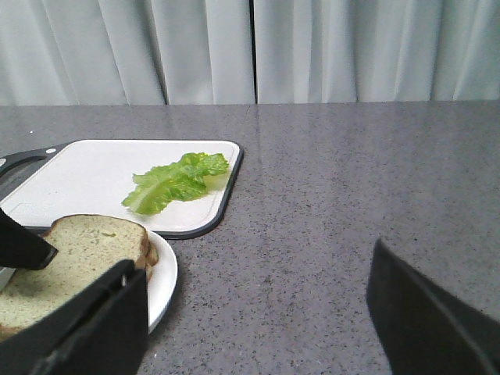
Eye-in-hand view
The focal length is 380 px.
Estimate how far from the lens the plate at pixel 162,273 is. 37.2 cm
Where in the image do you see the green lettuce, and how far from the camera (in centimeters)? 176,182, 51.0 cm
